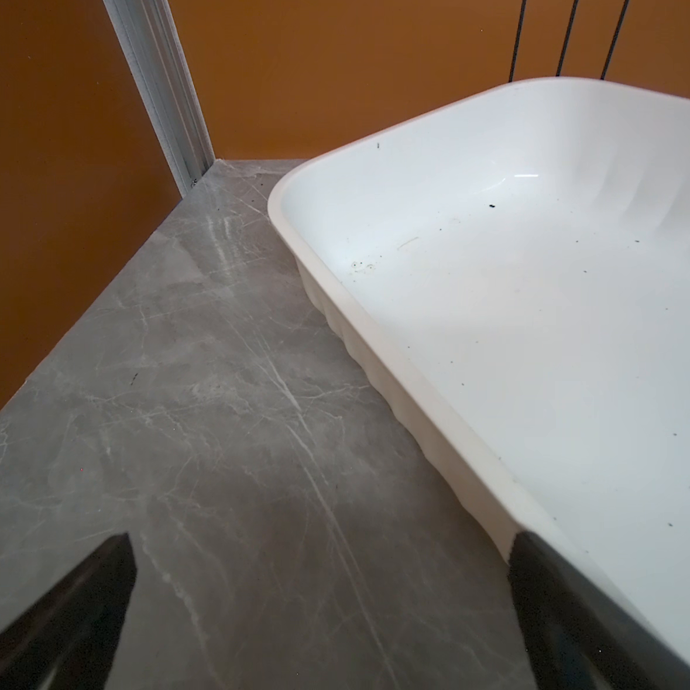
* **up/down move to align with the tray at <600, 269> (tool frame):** Up: 1.0 cm.
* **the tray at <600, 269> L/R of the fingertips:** Right.
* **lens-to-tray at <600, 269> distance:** 24.7 cm.
